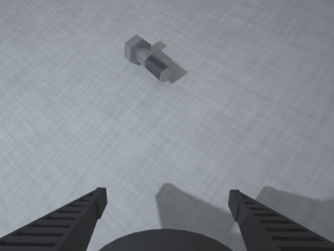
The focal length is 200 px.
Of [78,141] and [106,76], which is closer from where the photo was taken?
[78,141]

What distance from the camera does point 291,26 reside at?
24.1cm

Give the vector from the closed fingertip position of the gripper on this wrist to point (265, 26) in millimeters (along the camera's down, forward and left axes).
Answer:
(-180, 97, -125)

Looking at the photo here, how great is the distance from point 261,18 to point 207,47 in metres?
0.081

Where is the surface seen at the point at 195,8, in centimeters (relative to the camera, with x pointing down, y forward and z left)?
(-17.1, 28.5, -4.2)

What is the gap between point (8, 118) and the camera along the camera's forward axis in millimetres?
267

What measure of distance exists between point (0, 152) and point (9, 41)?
21.2 cm

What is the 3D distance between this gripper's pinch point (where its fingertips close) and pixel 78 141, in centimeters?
13.7

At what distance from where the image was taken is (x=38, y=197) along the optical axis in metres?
0.212

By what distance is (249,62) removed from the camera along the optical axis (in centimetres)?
23.2

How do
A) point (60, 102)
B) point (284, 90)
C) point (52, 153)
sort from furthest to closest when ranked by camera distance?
point (60, 102)
point (52, 153)
point (284, 90)

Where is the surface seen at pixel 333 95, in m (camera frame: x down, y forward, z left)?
(-0.030, 0.198, -0.169)

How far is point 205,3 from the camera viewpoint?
0.286 m

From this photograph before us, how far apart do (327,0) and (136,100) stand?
0.895 ft

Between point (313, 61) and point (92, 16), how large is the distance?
0.322m

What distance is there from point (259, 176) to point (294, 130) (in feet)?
0.194

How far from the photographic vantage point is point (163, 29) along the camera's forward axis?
0.280m

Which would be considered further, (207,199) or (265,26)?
(265,26)

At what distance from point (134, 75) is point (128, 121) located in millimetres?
67

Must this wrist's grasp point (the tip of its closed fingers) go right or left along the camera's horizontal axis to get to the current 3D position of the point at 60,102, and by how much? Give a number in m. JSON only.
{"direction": "left", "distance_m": 0.143}

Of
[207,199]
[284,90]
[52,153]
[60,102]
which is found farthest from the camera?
[60,102]

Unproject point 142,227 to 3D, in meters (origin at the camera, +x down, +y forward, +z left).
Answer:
(0.094, 0.181, 0.023)

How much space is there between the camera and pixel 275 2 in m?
0.261

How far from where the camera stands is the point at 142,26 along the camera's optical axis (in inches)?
11.44

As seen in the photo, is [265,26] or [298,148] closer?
[298,148]

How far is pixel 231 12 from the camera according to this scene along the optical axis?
0.881 feet
